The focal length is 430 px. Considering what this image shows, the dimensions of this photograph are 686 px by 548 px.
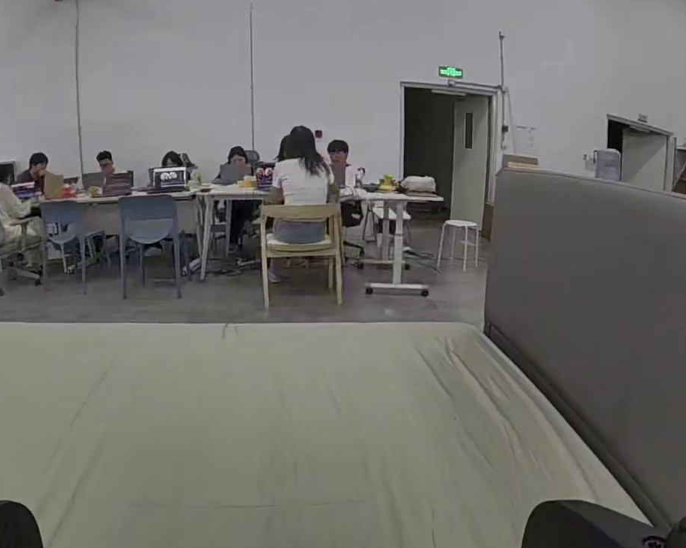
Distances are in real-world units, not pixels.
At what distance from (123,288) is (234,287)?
35.36 inches

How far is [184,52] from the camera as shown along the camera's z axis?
17.075 feet

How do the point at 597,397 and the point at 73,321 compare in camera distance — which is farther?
the point at 73,321

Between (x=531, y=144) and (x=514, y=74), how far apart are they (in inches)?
43.23

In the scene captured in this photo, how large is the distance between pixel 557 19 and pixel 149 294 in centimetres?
714.3

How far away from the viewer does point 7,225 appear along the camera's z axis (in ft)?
9.749

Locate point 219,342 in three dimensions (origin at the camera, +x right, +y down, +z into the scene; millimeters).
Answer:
(-353, 195, 1183)

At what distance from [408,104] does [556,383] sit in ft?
20.631

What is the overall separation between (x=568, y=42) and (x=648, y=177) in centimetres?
299.3

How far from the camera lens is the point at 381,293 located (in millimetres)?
3362

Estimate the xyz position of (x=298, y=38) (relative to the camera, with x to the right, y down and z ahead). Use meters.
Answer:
(-0.519, -3.280, 5.385)

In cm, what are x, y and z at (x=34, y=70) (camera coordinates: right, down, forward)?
(-448.4, -321.9, 485.6)

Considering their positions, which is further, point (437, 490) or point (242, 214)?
point (242, 214)

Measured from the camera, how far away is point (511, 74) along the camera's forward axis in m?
5.908

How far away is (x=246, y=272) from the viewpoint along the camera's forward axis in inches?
150.58

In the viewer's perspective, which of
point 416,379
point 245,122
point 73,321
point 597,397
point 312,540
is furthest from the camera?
point 245,122

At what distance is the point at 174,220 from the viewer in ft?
9.879

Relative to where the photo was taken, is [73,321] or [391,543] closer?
[391,543]

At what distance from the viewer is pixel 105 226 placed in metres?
3.635

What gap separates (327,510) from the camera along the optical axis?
59.7 cm

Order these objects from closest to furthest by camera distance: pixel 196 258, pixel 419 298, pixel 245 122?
pixel 419 298 → pixel 196 258 → pixel 245 122

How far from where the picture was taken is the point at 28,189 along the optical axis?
3591 mm

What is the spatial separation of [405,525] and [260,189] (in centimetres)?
324.0
